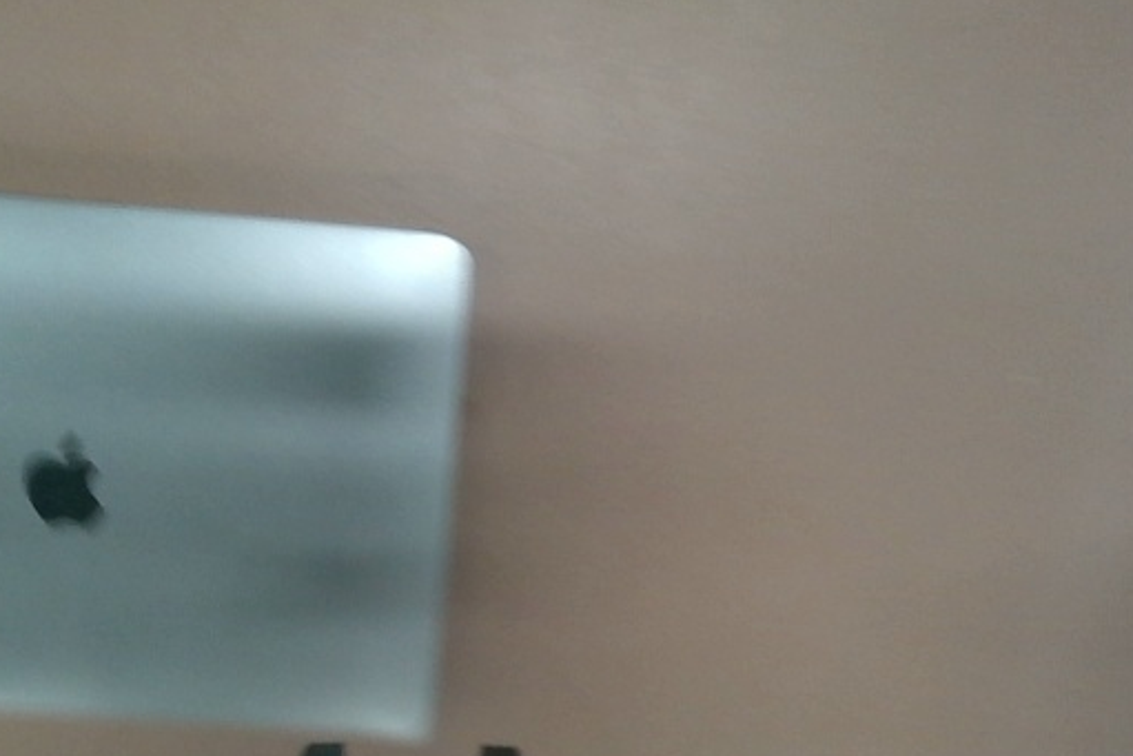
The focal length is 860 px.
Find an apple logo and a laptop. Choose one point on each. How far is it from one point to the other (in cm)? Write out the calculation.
Apple logo: at (56, 482), depth ≈ 33.7 cm
Laptop: at (100, 460), depth ≈ 33.4 cm
Difference in the image plane ≈ 2.1 cm
Depth difference = 33.7 − 33.4 = 0.3 cm
Straight-line distance = √(difference in the image plane² + depth difference²) = √(2.1² + 0.3²) = 2.1 cm
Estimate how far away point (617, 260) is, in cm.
32.3
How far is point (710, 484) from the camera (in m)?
0.35
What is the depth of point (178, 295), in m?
0.31
